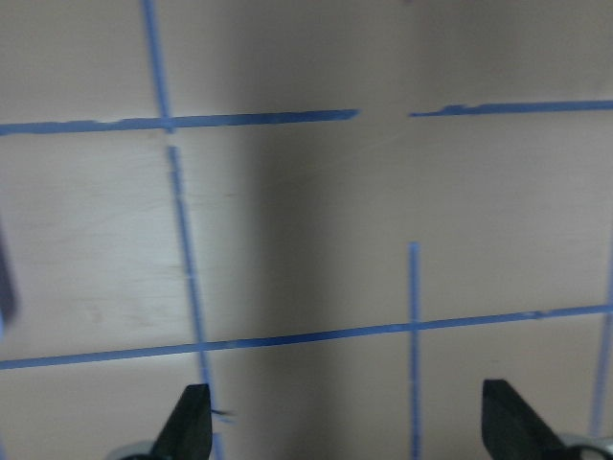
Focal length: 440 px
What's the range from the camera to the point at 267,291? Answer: approx. 476 millimeters
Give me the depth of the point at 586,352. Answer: approx. 546 millimeters
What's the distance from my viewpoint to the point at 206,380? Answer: approx. 496 millimeters
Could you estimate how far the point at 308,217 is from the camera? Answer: approx. 460 millimeters
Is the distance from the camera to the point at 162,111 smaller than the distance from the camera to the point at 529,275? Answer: yes
